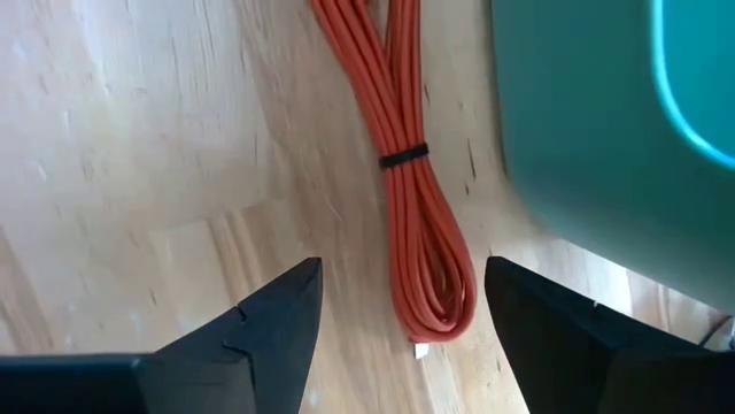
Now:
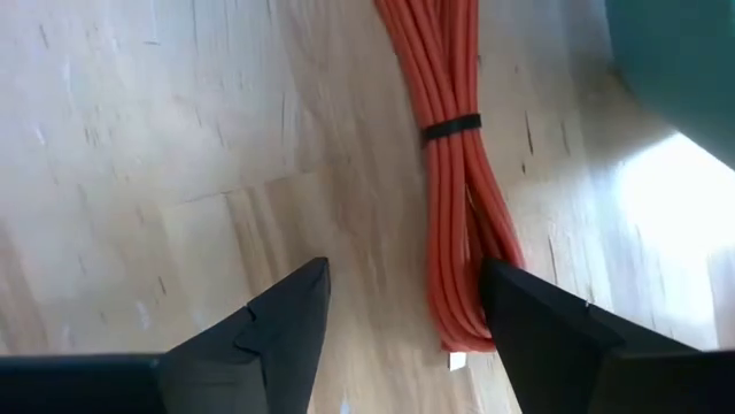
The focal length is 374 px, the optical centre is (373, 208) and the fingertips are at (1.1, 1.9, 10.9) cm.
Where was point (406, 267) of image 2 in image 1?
[366, 274]
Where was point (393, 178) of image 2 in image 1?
[353, 202]
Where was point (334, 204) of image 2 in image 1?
[302, 225]
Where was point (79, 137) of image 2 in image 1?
[78, 173]
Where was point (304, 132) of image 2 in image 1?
[275, 164]
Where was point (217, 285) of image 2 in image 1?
[201, 296]
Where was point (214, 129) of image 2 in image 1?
[195, 162]
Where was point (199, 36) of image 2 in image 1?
[181, 82]
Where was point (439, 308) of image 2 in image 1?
[401, 307]
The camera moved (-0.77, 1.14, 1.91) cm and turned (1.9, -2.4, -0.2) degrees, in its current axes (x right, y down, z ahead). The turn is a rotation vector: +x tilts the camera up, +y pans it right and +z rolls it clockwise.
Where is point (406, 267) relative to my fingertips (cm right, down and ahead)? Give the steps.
Same point in image 1: (366, 274)
Lens distortion: small
Without the rotation = (366, 274) rotated by (-1.9, 2.4, 0.2) degrees = (381, 287)
Parallax in x = 381 - 406 = -25 px
Pixels from centre = 381 - 373 = 8 px
Depth = (focal length × move right - pixels from centre × move ahead) / parallax = (374 × (-0.77) - 8 × 1.91) / (-25) = (-287.98 - 15.28) / (-25) = -303.26 / (-25) = 12.1 cm
Right of the camera = (x - centre x) × depth / focal length = (406 - 373) × 12.1 / 374 = 1.1 cm
Down from the camera = (y - centre y) × depth / focal length = (267 - 208) × 12.1 / 374 = 1.9 cm
Offset = (right, down, depth) - fingertips = (1.1, 1.9, 12.1) - (1.1, 1.9, 10.9) = (0.0, 0.0, 1.2) cm
Would the fingertips close on that exact spot? maybe
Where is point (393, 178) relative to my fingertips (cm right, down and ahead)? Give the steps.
Same point in image 1: (353, 202)
Lens distortion: small
Without the rotation = (353, 202) rotated by (-1.9, 2.4, 0.2) degrees = (369, 214)
Parallax in y = 214 - 178 = 36 px
Pixels from centre = 214 - 208 = 6 px
Depth = (focal length × move down - pixels from centre × move ahead) / parallax = (374 × 1.14 - 6 × 1.91) / 36 = (426.36 - 11.46) / 36 = 414.9 / 36 = 11.5 cm
Right of the camera = (x - centre x) × depth / focal length = (393 - 373) × 11.5 / 374 = 0.6 cm
Down from the camera = (y - centre y) × depth / focal length = (178 - 208) × 11.5 / 374 = -0.9 cm
Offset = (right, down, depth) - fingertips = (0.6, -0.9, 11.5) - (1.1, 1.9, 10.9) = (-0.5, -2.8, 0.6) cm
Would the fingertips close on that exact spot? no
